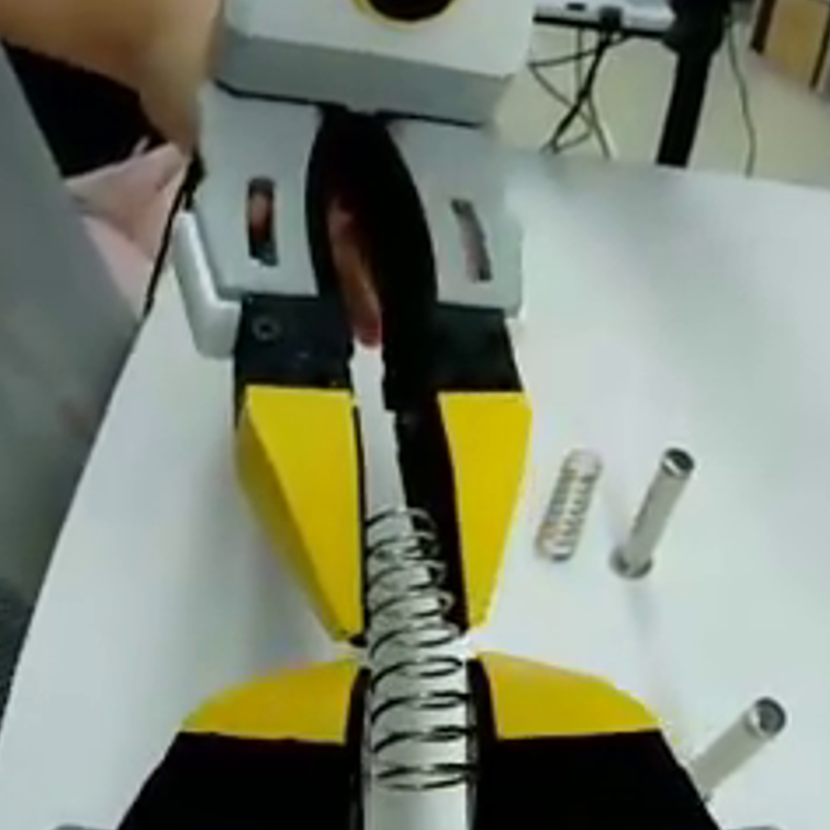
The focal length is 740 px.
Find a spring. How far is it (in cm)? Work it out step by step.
Position in the image: (415, 642)
Edges: (365, 649), (464, 649)
Size in pixels = 464 − 365 = 99 px
Actual size ≈ 1.7 cm
Distance from the camera = focal length × actual size ÷ size in pixels = 740 × 1.7 ÷ 99 = 12.7 cm
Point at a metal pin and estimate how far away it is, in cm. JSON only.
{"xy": [632, 562], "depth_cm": 26.0}
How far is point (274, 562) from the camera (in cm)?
25.9
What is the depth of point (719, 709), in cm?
21.5
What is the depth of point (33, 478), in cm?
27.6
